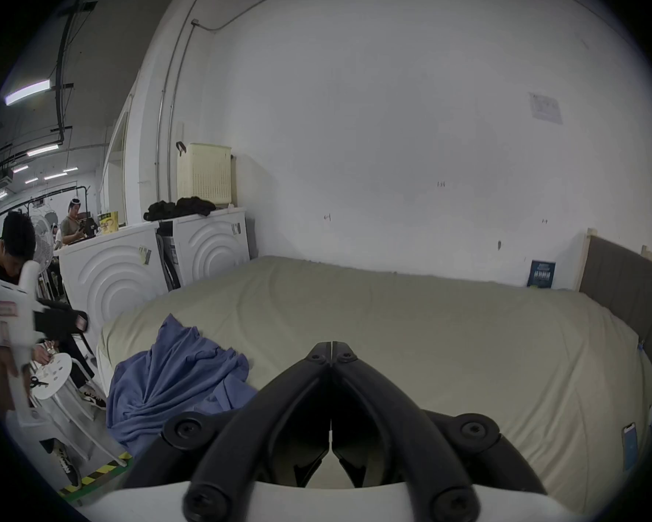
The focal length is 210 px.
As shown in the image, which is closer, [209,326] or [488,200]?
[209,326]

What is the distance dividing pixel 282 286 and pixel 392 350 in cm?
56.2

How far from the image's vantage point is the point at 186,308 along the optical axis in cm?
66.3

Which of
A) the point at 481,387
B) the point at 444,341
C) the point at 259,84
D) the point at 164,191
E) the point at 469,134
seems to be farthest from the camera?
the point at 164,191

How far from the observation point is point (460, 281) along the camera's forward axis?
2.915 feet

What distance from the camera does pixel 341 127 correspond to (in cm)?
102.3

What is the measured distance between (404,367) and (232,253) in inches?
45.23

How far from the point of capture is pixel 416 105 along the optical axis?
0.820 metres

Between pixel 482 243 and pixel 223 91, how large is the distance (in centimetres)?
220.8

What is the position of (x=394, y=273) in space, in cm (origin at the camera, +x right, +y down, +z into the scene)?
(35.6, 6.4, 104.3)

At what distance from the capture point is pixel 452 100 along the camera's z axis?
729 millimetres

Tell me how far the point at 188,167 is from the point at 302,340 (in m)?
1.270

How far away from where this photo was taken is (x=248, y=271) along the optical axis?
1.080 metres

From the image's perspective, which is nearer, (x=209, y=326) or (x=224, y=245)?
(x=209, y=326)

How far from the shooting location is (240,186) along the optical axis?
56.56 inches

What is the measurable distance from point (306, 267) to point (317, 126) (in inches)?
32.95

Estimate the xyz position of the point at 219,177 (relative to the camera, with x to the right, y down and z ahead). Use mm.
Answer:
(-737, -569, 1257)

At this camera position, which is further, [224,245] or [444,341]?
[224,245]

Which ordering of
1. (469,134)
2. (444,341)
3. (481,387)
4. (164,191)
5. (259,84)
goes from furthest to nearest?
1. (164,191)
2. (259,84)
3. (469,134)
4. (444,341)
5. (481,387)

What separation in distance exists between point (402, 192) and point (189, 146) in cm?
133.0

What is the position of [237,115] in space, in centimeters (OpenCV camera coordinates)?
(-69.9, -112.1, 127.2)

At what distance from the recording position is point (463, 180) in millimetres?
845

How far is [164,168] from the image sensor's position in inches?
52.66
